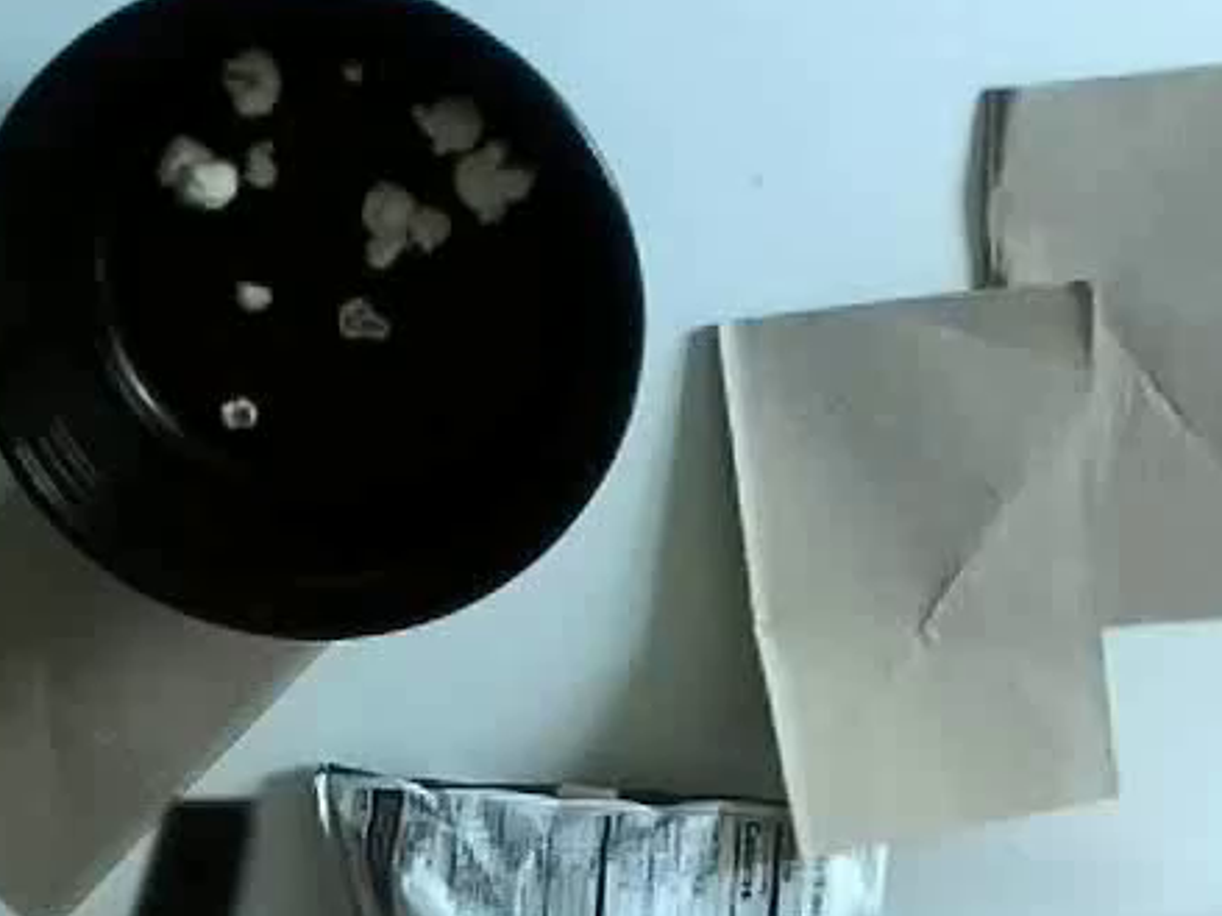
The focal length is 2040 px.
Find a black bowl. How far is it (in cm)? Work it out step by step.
Location: (302, 469)
Edges: (2, 452), (595, 156)
Span in the image = √((595 - 2)² + (452 - 156)²) = 663 px
True span ≈ 17.4 cm
Distance from the camera = focal length · true span / span in the image = 2040 · 17.4 / 663 = 53.5 cm
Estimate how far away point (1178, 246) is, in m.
0.550
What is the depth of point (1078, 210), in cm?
54.8
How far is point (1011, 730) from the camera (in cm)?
59.7
